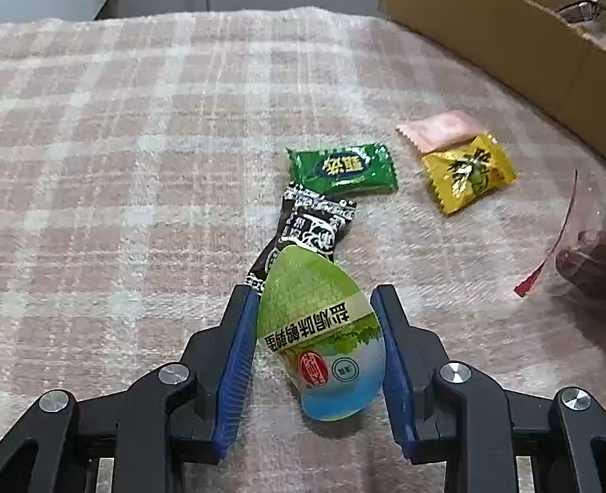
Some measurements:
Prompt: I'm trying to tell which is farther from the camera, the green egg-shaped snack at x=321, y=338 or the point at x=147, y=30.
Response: The point at x=147, y=30

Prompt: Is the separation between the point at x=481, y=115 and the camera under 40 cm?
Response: Yep

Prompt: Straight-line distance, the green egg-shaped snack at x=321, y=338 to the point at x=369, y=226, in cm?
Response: About 6.5 cm

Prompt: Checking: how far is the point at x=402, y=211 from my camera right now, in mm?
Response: About 165 mm

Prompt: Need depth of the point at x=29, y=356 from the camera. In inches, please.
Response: About 4.5 in

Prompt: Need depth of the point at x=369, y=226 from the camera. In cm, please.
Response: About 16.0 cm

